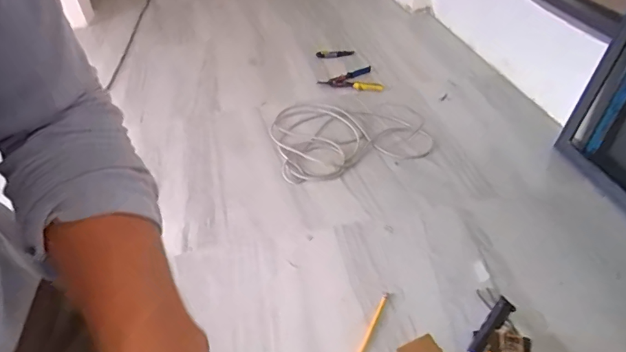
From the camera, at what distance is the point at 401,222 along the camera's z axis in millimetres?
1132

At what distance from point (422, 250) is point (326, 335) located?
0.326 meters

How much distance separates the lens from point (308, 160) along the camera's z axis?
1.338 m

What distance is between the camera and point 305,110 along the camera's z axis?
158.7 cm

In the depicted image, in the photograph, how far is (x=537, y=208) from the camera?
119.6 centimetres

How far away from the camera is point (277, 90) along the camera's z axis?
1.746 metres

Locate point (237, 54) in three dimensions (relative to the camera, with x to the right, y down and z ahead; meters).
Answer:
(-0.333, -0.536, 1.928)

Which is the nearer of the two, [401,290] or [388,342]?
[388,342]

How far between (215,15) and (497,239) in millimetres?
1784

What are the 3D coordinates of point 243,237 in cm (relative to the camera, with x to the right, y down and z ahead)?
(-17.9, 15.9, 112.0)

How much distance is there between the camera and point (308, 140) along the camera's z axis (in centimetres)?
141.1

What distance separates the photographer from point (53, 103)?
0.269m

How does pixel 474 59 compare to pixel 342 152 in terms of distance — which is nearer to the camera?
pixel 342 152

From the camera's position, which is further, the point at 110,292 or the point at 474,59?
the point at 474,59

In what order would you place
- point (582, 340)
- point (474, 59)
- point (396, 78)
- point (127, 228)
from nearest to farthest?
point (127, 228), point (582, 340), point (396, 78), point (474, 59)

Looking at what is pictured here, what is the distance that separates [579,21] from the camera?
1.328 meters

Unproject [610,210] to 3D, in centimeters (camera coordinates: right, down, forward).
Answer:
(77.8, 9.1, 114.1)

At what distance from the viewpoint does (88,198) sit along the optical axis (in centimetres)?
25.4

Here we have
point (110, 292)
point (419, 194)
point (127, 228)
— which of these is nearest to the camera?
point (110, 292)

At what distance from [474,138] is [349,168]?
57.5 centimetres

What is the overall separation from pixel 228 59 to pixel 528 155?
1.253 metres

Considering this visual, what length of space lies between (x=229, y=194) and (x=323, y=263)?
427mm

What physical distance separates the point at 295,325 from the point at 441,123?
3.420ft
